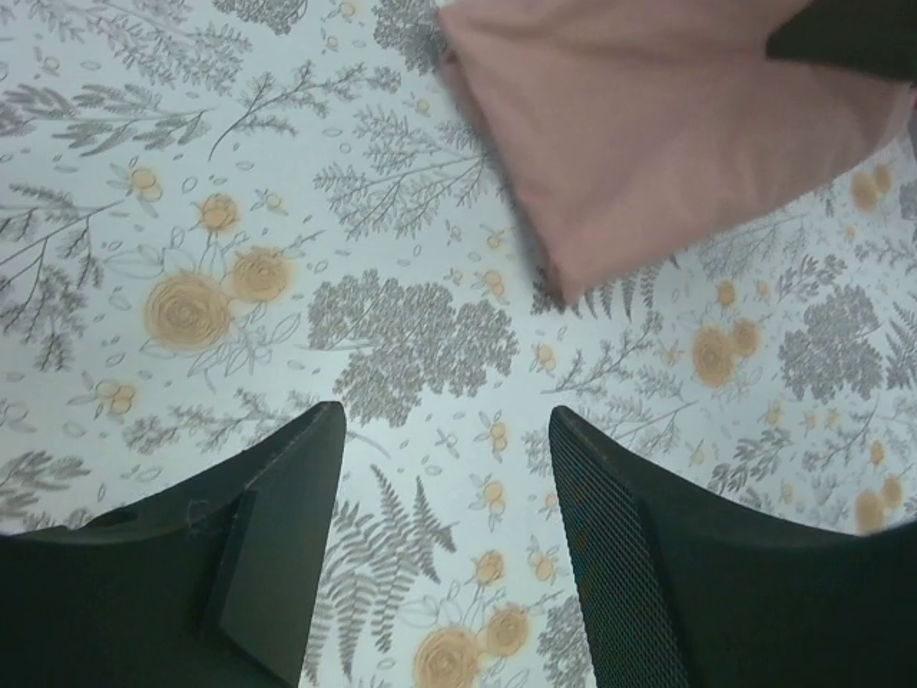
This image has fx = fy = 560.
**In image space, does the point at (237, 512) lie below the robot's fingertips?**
yes

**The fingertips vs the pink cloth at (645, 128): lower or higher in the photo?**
lower

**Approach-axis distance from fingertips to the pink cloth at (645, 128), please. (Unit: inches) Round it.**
approx. 10 inches

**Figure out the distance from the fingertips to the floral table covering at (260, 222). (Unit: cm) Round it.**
approx. 20 centimeters

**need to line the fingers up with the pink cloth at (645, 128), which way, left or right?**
right

